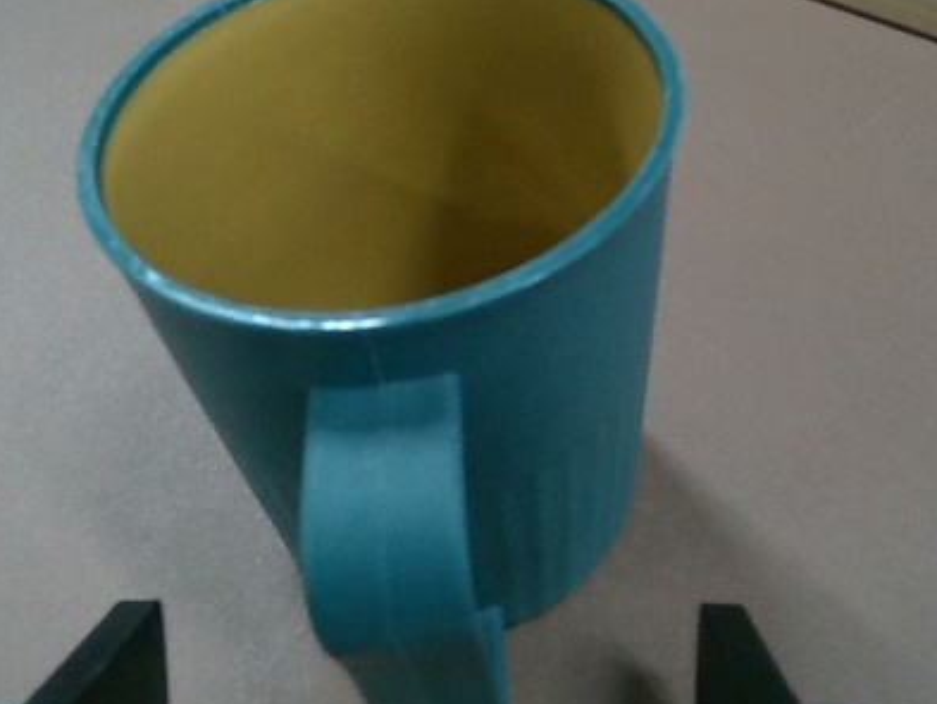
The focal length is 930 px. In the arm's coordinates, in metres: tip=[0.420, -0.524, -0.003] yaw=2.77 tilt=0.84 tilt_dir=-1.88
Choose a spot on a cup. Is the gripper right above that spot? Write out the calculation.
Cup: pixel (437, 273)
Where the gripper would land: (431, 658)
Offset right in the picture ≈ 0.003 m
Offset up in the picture ≈ 0.069 m
Picture right, in the arm's axes = (cos(yaw), sin(yaw)) = (cos(2.77), sin(2.77)) = (-0.932, 0.363)
Picture up, in the arm's axes = (-sin(yaw), cos(yaw)) = (-0.363, -0.932)
Move = offset right × picture right + offset up × picture up = 0.003 × (-0.932, 0.363) + 0.069 × (-0.363, -0.932) = (-0.028, -0.063) m
Goal = tip + move = (0.420, -0.524) + (-0.028, -0.063) = (0.392, -0.587) m
Distance to move = √((-0.028)² + (-0.063)²) = 0.069 m
Lined up (within 0.02 m)? 0.069 ≥ 0.02, so no
